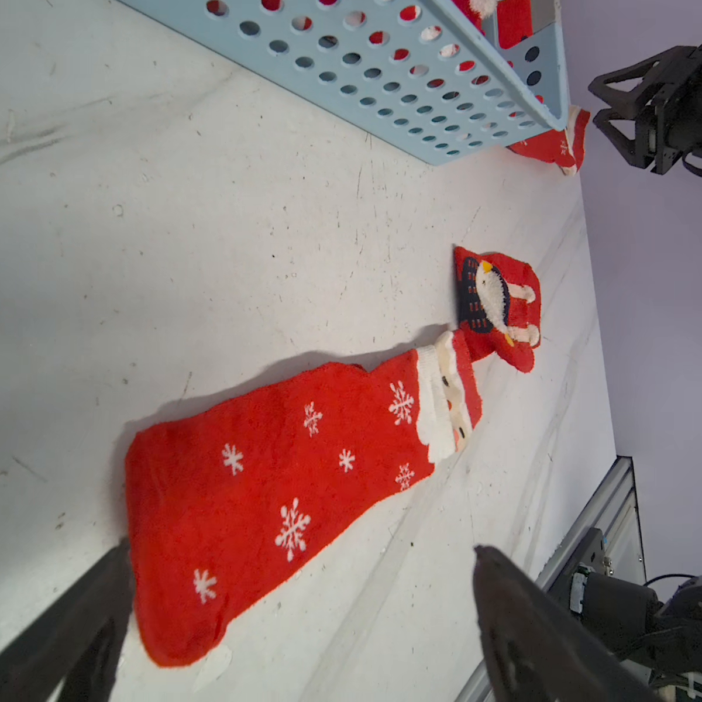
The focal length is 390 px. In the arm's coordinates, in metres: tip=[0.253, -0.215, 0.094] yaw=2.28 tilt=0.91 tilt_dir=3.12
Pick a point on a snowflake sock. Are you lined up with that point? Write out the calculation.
Snowflake sock: at (254, 478)
Spot straight below the gripper: (191, 515)
Offset right in the image ≈ 0.029 m
Offset up in the image ≈ 0.009 m
Image right, in the arm's axes = (cos(yaw), sin(yaw)) = (cos(2.28), sin(2.28)) = (-0.651, 0.759)
Image up, in the arm's axes = (-sin(yaw), cos(yaw)) = (-0.759, -0.651)
Move = offset right × image right + offset up × image up = 0.029 × (-0.651, 0.759) + 0.009 × (-0.759, -0.651) = (-0.026, 0.016) m
Goal = tip + move = (0.253, -0.215) + (-0.026, 0.016) = (0.227, -0.199) m
Length of the move = √((-0.026)² + 0.016²) = 0.031 m
Lined up (within 0.02 m)? 0.031 ≥ 0.02, so no
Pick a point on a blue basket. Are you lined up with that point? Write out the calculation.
Blue basket: at (441, 93)
Spot straight below the gripper: (191, 515)
Offset right in the image ≈ 0.102 m
Offset up in the image ≈ 0.187 m
Image right, in the arm's axes = (cos(yaw), sin(yaw)) = (cos(2.28), sin(2.28)) = (-0.651, 0.759)
Image up, in the arm's axes = (-sin(yaw), cos(yaw)) = (-0.759, -0.651)
Move = offset right × image right + offset up × image up = 0.102 × (-0.651, 0.759) + 0.187 × (-0.759, -0.651) = (-0.208, -0.044) m
Goal = tip + move = (0.253, -0.215) + (-0.208, -0.044) = (0.045, -0.259) m
Length of the move = √((-0.208)² + (-0.044)²) = 0.213 m
Lined up (within 0.02 m)? 0.213 ≥ 0.02, so no
